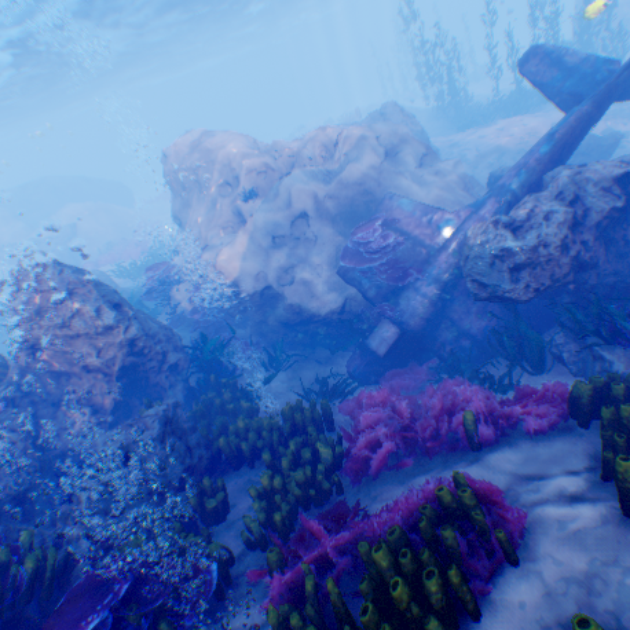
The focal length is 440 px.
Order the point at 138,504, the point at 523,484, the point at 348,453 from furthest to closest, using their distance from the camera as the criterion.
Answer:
the point at 348,453 → the point at 138,504 → the point at 523,484

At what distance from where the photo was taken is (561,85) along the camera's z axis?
34.4 feet

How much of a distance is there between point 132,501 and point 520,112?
1078 inches

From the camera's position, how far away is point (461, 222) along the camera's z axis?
1004 centimetres

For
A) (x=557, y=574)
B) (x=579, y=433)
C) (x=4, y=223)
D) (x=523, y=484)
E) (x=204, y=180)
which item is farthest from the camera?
(x=4, y=223)

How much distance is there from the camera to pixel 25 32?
2313 cm

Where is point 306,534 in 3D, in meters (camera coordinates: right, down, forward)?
(-0.09, 2.55, 5.17)

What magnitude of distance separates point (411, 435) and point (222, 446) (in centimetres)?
312

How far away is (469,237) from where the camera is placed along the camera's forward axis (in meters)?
8.48

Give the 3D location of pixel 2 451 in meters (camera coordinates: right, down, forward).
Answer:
(-4.84, 2.12, 7.09)

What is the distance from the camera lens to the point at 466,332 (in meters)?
9.77

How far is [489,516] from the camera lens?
4194mm

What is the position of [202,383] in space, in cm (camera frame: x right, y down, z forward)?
(-252, 154, 1013)

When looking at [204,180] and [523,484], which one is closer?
[523,484]

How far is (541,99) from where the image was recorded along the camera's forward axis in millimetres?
24115

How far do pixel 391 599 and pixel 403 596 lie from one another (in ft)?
1.26

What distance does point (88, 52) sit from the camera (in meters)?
32.2

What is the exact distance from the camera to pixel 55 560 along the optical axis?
4827 millimetres

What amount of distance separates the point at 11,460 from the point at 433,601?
22.0ft

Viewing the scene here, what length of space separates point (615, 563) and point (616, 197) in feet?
21.5

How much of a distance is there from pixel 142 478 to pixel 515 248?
268 inches

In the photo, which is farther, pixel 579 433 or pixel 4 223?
pixel 4 223

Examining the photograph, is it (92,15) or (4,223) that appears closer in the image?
(92,15)
